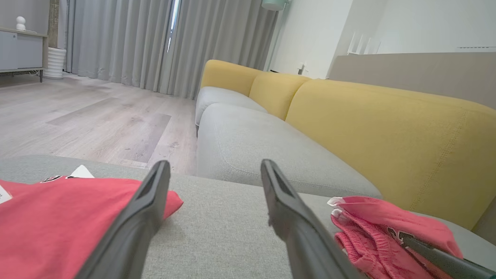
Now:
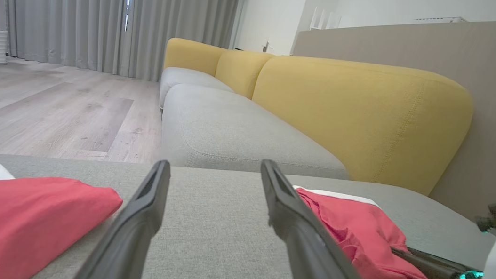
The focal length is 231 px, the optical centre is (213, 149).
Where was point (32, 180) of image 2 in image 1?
[117, 180]
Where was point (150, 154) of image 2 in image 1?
[185, 167]
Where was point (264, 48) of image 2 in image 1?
[300, 71]
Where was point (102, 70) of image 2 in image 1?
[144, 87]
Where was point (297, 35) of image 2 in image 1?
[334, 59]
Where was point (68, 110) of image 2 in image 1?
[113, 123]
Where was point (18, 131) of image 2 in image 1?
[72, 139]
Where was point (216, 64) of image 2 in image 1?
[251, 85]
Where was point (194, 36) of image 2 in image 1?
[230, 58]
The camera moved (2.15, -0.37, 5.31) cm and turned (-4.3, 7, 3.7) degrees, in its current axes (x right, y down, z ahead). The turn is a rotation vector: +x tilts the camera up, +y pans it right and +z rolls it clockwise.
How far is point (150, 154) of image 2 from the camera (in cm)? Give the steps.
Same point in image 1: (185, 167)
Lens distortion: small
Without the rotation = (185, 167) rotated by (4.3, -7, -3.7) degrees = (157, 153)
Shift in x = 157 - 150 = 7 px, too small to triangulate
Depth by eye: about 125.6 cm
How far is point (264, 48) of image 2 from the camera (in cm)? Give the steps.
Same point in image 1: (300, 71)
Lens distortion: small
Without the rotation = (300, 71) rotated by (4.3, -7, -3.7) degrees = (265, 50)
Shift in y = 50 - 48 = 2 px, too small to triangulate
Depth by eye: about 227.9 cm
